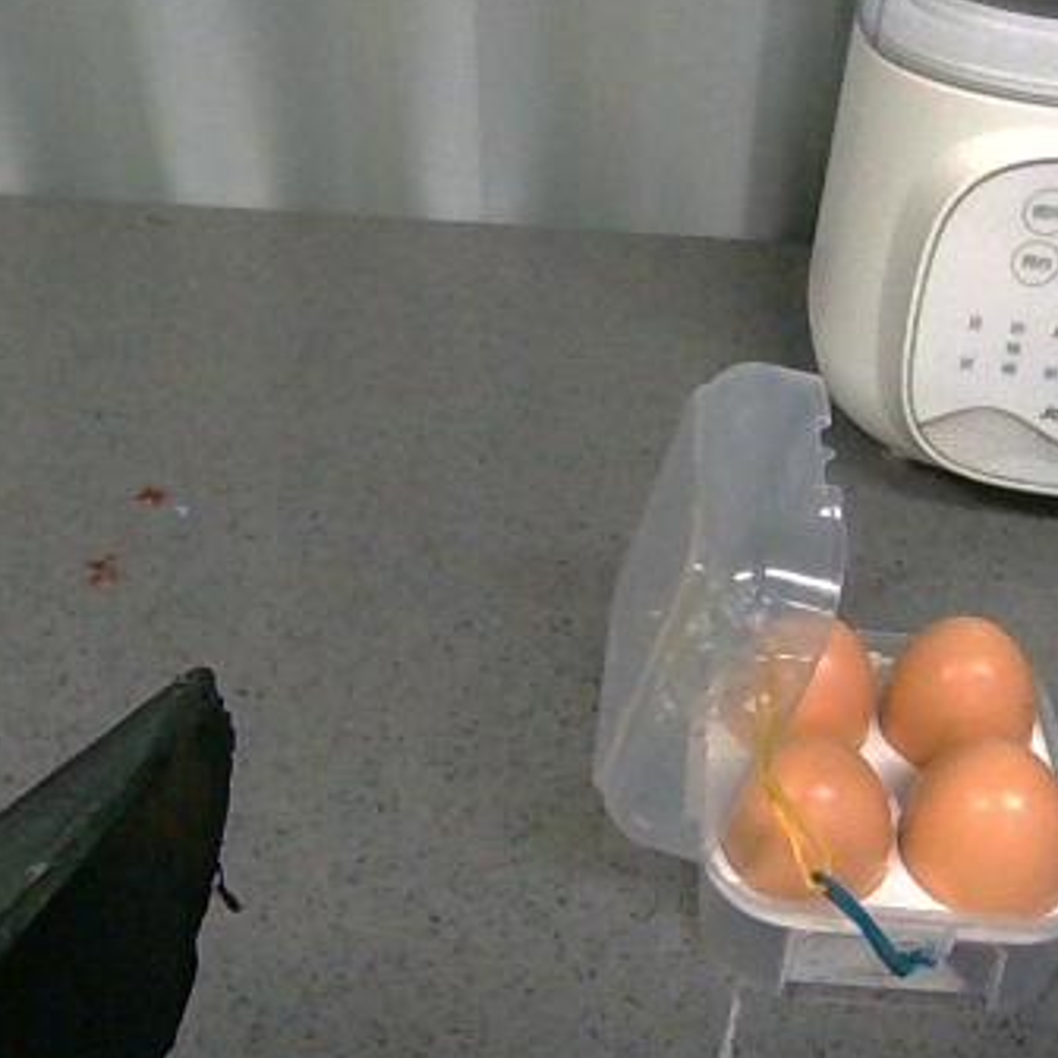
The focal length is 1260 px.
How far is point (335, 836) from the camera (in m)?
0.355
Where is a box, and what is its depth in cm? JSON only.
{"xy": [669, 757], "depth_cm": 28.4}
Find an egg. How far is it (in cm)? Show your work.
Position in the image: (990, 836)
Edges: (981, 912), (996, 739)
Size in the image = √((996 − 981)² + (912 − 739)²) = 174 px
True size ≈ 4.2 cm
Depth = focal length × true size / size in the image = 1260 × 4.2 / 174 = 30.4 cm
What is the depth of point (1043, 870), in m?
0.301
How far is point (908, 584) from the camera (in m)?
0.473
